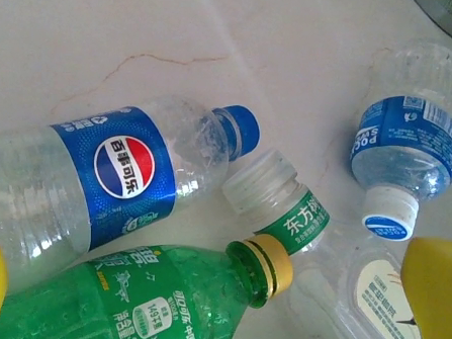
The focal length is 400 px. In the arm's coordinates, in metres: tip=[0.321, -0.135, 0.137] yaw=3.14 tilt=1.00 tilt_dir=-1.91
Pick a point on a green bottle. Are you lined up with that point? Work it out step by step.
Green bottle: at (167, 300)
Going straight down, the gripper lands at: (120, 279)
Error right in the image ≈ 0.017 m
Error up in the image ≈ -0.007 m
Image right, in the arm's axes = (cos(yaw), sin(yaw)) = (cos(3.14), sin(3.14)) = (-1.000, 0.002)
Image up, in the arm's axes = (-sin(yaw), cos(yaw)) = (-0.002, -1.000)
Move = error right · image right + error up · image up = 0.017 · (-1.000, 0.002) + (-0.007) · (-0.002, -1.000) = (-0.017, 0.007) m
New position = tip + move = (0.321, -0.135) + (-0.017, 0.007) = (0.304, -0.128) m
Distance to move = √((-0.017)² + 0.007²) = 0.018 m
Lined up (within 0.02 m)? 0.018 < 0.02, so yes
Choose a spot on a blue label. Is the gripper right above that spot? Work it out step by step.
Blue label: at (117, 150)
Going straight down, the gripper lands at: (120, 279)
Error right in the image ≈ -0.005 m
Error up in the image ≈ 0.050 m
Image right, in the arm's axes = (cos(yaw), sin(yaw)) = (cos(3.14), sin(3.14)) = (-1.000, 0.002)
Image up, in the arm's axes = (-sin(yaw), cos(yaw)) = (-0.002, -1.000)
Move = error right · image right + error up · image up = -0.005 · (-1.000, 0.002) + 0.050 · (-0.002, -1.000) = (0.005, -0.050) m
New position = tip + move = (0.321, -0.135) + (0.005, -0.050) = (0.326, -0.185) m
Distance to move = √(0.005² + (-0.050)²) = 0.050 m
Lined up (within 0.02 m)? 0.050 ≥ 0.02, so no
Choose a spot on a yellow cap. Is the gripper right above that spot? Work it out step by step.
Yellow cap: at (272, 256)
Going straight down, the gripper lands at: (120, 279)
Error right in the image ≈ 0.078 m
Error up in the image ≈ 0.012 m
Image right, in the arm's axes = (cos(yaw), sin(yaw)) = (cos(3.14), sin(3.14)) = (-1.000, 0.002)
Image up, in the arm's axes = (-sin(yaw), cos(yaw)) = (-0.002, -1.000)
Move = error right · image right + error up · image up = 0.078 · (-1.000, 0.002) + 0.012 · (-0.002, -1.000) = (-0.078, -0.012) m
New position = tip + move = (0.321, -0.135) + (-0.078, -0.012) = (0.243, -0.147) m
Distance to move = √((-0.078)² + (-0.012)²) = 0.079 m
Lined up (within 0.02 m)? 0.079 ≥ 0.02, so no
